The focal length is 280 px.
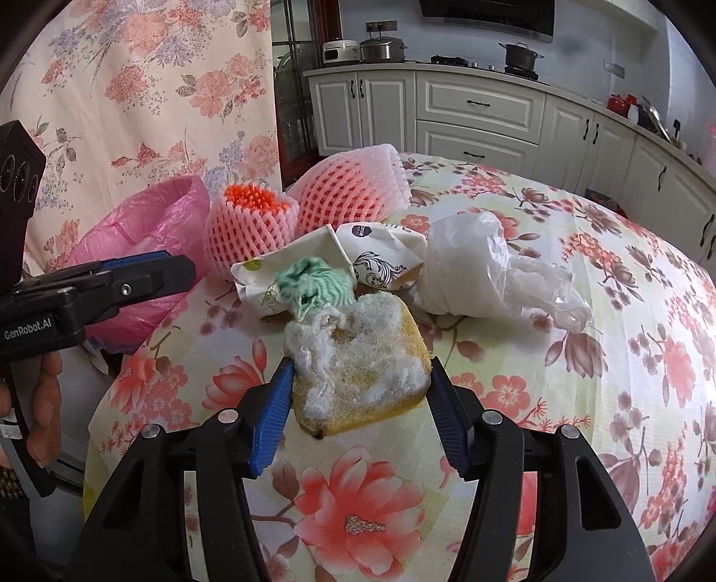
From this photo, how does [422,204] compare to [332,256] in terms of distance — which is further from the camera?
[422,204]

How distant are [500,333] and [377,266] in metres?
0.107

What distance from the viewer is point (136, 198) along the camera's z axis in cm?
30.8

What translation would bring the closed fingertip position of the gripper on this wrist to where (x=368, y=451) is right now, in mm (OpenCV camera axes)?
(4, 56, 18)

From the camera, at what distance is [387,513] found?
120 mm

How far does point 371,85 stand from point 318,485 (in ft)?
6.053

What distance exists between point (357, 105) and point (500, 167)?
0.971 m

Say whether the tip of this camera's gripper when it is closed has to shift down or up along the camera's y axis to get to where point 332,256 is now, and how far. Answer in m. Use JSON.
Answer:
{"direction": "up", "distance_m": 0.065}

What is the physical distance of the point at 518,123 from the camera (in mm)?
1096

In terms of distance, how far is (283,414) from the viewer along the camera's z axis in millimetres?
95

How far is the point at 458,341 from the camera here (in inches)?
7.52

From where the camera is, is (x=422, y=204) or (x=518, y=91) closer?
(x=422, y=204)

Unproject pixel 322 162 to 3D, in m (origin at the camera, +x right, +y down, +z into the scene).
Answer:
(-0.033, -0.119, 0.223)

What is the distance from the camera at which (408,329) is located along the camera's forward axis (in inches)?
4.68

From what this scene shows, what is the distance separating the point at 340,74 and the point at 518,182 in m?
1.620

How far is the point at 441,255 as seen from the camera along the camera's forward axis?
0.176 m

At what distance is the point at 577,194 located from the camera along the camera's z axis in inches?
45.72

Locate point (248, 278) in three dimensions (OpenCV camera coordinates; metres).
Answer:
(-0.087, -0.014, 0.205)

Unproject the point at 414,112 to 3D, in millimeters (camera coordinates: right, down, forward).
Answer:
(324, -1093, 1361)

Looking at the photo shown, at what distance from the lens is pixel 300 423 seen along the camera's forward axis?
0.340 feet

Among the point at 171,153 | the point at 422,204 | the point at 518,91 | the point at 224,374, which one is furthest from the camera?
the point at 518,91

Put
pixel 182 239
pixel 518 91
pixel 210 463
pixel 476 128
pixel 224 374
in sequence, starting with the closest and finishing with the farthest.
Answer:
pixel 210 463, pixel 224 374, pixel 182 239, pixel 518 91, pixel 476 128

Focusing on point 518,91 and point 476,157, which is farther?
point 476,157

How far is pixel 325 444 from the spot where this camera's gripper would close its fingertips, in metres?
0.063

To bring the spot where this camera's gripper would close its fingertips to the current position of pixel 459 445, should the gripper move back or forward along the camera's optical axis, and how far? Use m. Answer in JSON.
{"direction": "back", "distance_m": 0.060}

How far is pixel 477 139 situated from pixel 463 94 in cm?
27.9

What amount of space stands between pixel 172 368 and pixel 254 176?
0.564m
